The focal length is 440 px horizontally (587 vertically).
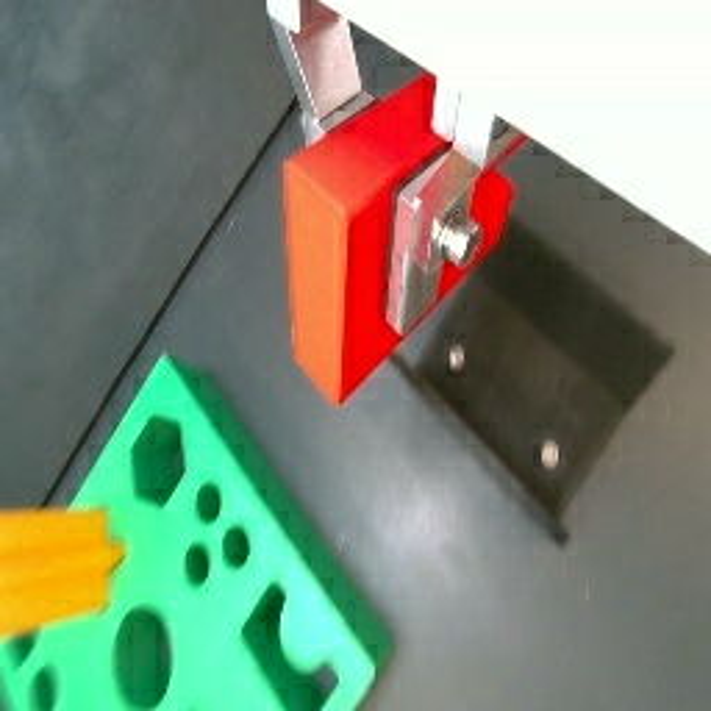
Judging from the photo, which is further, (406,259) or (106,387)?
(106,387)

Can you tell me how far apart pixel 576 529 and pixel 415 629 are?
116mm

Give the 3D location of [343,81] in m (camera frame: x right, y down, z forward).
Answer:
(-0.001, -0.064, 0.134)

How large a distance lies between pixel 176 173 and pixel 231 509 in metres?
0.22

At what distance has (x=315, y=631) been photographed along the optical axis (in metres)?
0.26

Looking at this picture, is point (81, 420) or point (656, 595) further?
point (81, 420)

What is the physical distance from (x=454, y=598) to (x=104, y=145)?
1.228ft

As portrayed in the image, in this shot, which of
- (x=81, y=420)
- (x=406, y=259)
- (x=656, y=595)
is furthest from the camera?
(x=81, y=420)

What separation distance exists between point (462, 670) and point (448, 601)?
3.2 centimetres

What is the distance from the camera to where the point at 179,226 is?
0.39 meters

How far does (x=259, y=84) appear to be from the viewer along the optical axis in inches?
14.86

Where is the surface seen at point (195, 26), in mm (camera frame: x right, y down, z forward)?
(-123, -203, 351)

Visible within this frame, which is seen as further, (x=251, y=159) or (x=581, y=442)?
(x=251, y=159)

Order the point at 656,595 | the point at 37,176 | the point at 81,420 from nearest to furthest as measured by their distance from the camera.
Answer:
the point at 656,595
the point at 37,176
the point at 81,420

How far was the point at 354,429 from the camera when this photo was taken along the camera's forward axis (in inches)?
12.98

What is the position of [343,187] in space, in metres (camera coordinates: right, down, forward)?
(-0.001, -0.033, 0.113)

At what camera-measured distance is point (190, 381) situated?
1.108 feet

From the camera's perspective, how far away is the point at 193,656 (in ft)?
0.94

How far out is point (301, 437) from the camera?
342 mm

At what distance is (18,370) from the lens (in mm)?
375

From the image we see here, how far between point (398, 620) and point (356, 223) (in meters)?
0.25

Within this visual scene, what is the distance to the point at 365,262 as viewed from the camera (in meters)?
0.12

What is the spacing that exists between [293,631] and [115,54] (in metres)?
0.35
